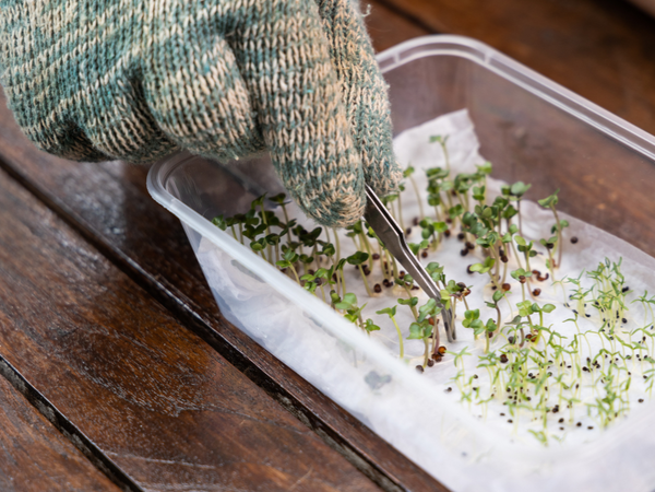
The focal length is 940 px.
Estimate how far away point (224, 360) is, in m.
0.321
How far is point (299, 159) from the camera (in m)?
0.278
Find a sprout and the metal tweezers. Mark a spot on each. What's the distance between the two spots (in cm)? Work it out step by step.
Sprout: at (395, 325), depth: about 31.2 cm
Metal tweezers: at (404, 254), depth: about 31.5 cm
Offset across the image: about 2.4 cm
Depth offset = 31.5 - 31.2 = 0.3 cm
Straight-line distance = sqrt(offset across the image^2 + depth offset^2) = sqrt(2.4^2 + 0.3^2) = 2.4 cm
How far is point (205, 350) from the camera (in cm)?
32.3
